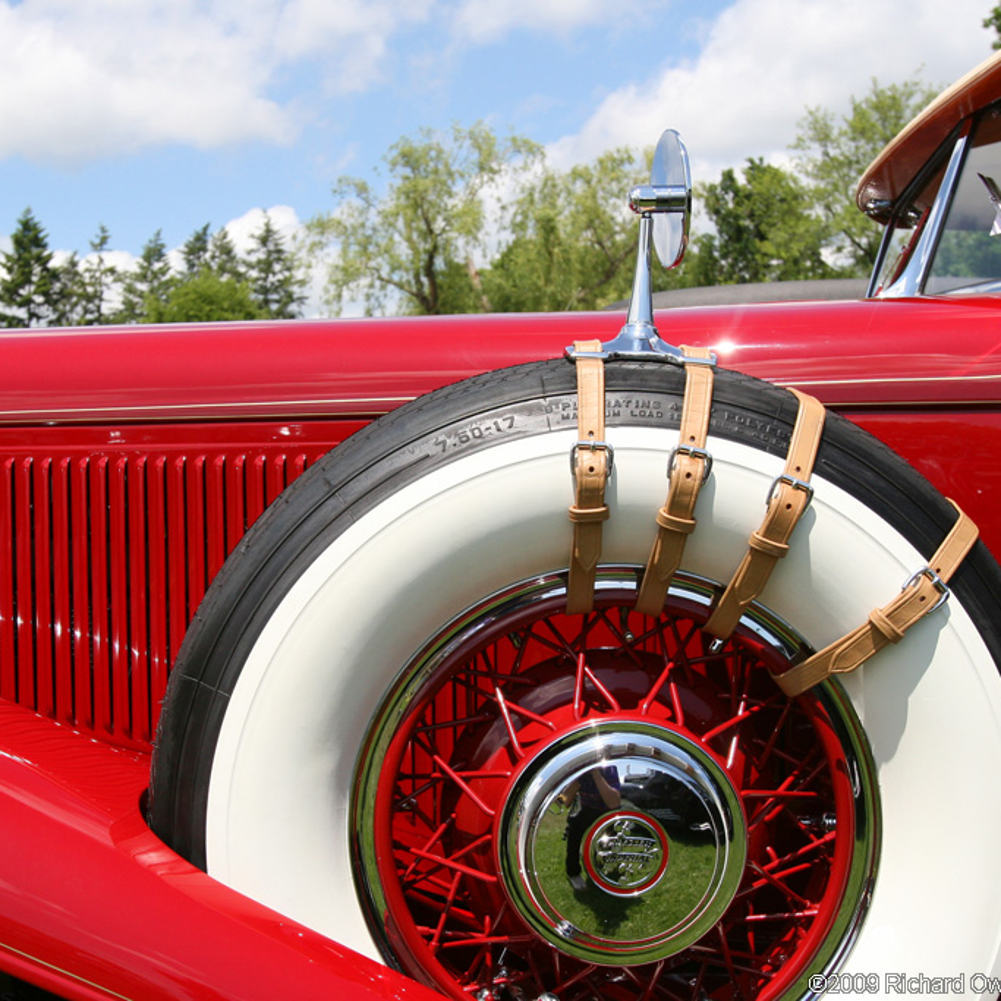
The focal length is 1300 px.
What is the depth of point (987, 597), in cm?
110.0
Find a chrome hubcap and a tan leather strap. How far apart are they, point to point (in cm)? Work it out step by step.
Chrome hubcap: pixel (620, 841), depth ≈ 109.4 cm
Tan leather strap: pixel (588, 474), depth ≈ 108.2 cm
Offset across the image ≈ 31.2 cm
Depth offset = 109.4 - 108.2 = 1.2 cm
Total distance = sqrt(offset across the image^2 + depth offset^2) = sqrt(31.2^2 + 1.2^2) = 31.2 cm
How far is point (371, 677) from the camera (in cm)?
111.0
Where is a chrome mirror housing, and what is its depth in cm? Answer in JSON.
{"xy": [667, 241], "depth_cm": 123.1}
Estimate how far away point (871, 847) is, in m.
1.143
